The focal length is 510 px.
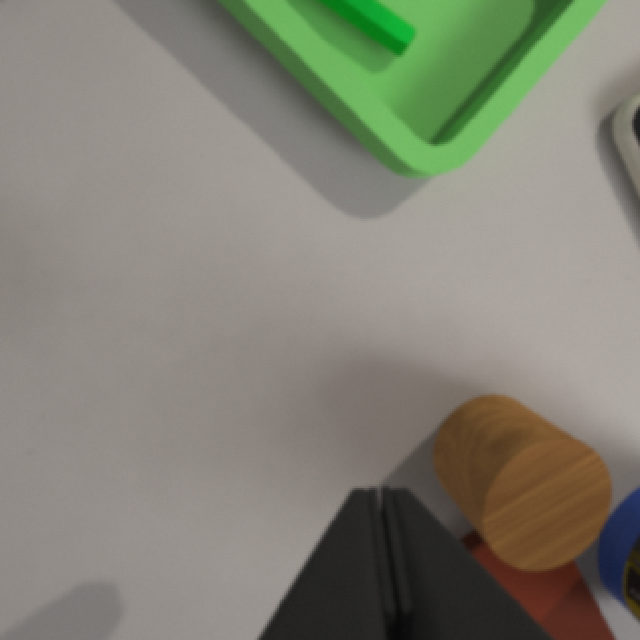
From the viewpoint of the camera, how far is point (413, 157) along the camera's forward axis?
14.8 cm

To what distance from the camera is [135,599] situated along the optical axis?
0.589 ft

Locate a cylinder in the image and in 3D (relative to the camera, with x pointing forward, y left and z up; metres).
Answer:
[522, 480], at (0.149, -0.061, -0.048)

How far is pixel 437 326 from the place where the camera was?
178mm

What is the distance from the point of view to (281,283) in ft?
0.545

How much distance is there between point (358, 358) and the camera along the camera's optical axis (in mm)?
176

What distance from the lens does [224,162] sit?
15.6cm

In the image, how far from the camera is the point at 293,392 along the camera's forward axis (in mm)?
174

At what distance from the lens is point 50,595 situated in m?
0.174
